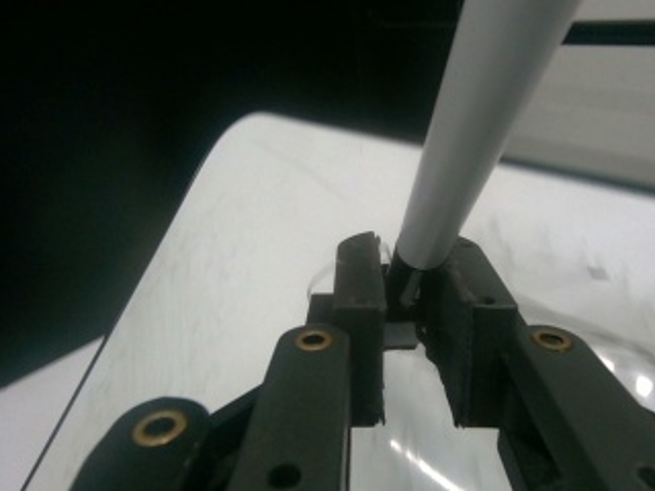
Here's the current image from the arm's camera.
Operator: How far off is the board at (240,254) from whoever took this picture? Tell me briefly.
Robot: Its depth is about 202 mm.
Operator: How far off is the point at (238,311) from whoever took this picture? Tell me briefly.
Robot: Its depth is about 189 mm.
Operator: How far off is the point at (338,54) from whoever took this picture? Tell me briefly.
Robot: Its depth is about 1100 mm.
Operator: How far off is the point at (353,68) from whoever took this picture? Tell me briefly.
Robot: Its depth is about 1144 mm.
Operator: How far off is the point at (363,322) from whoever took this picture? Tell me briefly.
Robot: Its depth is about 77 mm.
Operator: How far off is the point at (373,221) from whoever took this picture? Tell me briefly.
Robot: Its depth is about 161 mm.
Operator: distance the point at (238,311) and the board at (240,254)
Tell me briefly.
Robot: I get 27 mm.
Operator: Does the point at (248,23) fall at a range of less than 400 mm from the camera? Write 1 for yes and 0 for no.
Robot: 0
